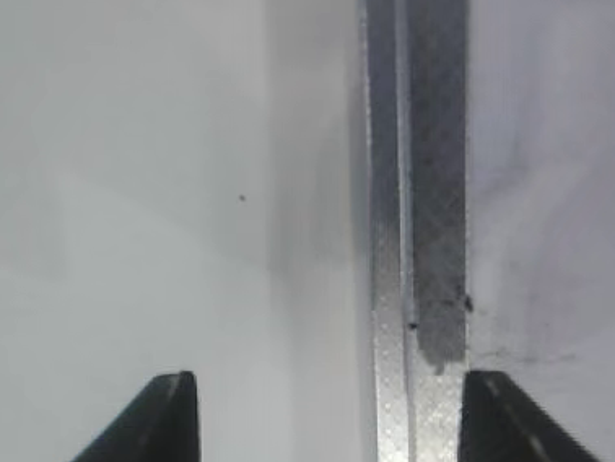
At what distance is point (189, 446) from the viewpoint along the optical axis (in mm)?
112

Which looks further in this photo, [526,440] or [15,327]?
[15,327]

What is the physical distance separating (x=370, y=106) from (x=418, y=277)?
1.21 inches

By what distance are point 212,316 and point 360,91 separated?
48 millimetres

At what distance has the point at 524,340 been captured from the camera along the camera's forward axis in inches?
5.51

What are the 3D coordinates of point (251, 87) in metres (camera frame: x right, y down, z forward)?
(-0.009, -0.024, 0.133)

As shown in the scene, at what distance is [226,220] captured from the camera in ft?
0.459

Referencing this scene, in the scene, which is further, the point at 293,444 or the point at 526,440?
the point at 293,444

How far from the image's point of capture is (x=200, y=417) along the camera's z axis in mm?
151

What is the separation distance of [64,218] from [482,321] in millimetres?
76

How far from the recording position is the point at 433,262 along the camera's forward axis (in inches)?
5.41

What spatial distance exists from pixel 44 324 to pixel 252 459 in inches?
1.82

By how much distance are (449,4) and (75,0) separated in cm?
6.1

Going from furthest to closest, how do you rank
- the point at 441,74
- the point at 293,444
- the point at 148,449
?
the point at 293,444
the point at 441,74
the point at 148,449

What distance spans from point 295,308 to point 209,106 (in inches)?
1.53

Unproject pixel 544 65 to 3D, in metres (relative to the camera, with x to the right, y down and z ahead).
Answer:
(0.038, -0.026, 0.127)

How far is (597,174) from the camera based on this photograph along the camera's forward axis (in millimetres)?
131

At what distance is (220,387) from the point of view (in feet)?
0.488

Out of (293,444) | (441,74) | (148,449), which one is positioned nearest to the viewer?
(148,449)

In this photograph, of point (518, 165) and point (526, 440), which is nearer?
point (526, 440)

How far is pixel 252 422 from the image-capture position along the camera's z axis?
150 mm

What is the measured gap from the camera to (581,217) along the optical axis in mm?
133

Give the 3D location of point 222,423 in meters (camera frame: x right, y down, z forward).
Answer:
(-0.016, 0.036, 0.151)
